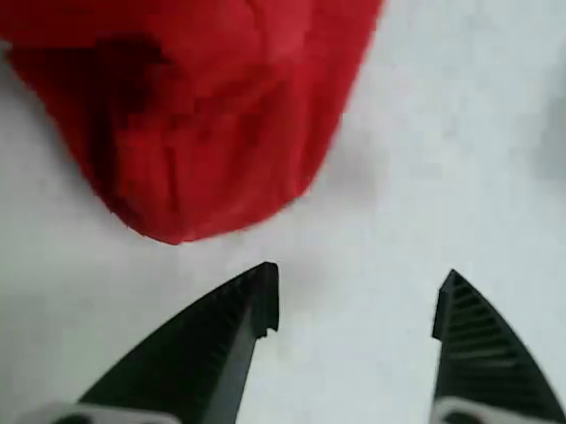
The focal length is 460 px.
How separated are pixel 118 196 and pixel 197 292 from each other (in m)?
0.039

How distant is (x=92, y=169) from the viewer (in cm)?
13.5

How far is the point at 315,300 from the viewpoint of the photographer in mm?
153

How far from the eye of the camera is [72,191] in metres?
0.144

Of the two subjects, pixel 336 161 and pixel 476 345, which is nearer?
pixel 476 345

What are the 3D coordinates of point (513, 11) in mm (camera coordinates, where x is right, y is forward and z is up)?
(72, 143, 63)

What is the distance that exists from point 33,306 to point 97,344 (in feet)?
0.074

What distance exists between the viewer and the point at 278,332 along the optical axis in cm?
15.4

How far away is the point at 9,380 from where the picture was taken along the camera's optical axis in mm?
151

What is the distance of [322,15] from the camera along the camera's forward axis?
0.443 ft

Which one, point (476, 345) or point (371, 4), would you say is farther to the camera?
point (371, 4)

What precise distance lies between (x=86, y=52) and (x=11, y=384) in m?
0.106

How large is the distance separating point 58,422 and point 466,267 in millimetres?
127

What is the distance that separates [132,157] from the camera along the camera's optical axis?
130 mm

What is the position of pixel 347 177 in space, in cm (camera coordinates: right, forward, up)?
(2.1, 14.8, 1.1)

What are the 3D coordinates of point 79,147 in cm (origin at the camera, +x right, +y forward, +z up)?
(-5.7, 13.4, 1.8)

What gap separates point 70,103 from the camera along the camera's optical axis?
132 millimetres

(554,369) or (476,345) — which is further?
(554,369)

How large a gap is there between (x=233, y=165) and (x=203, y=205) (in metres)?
0.015

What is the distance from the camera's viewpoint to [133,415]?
0.076 metres

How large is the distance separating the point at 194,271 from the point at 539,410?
10.3 centimetres
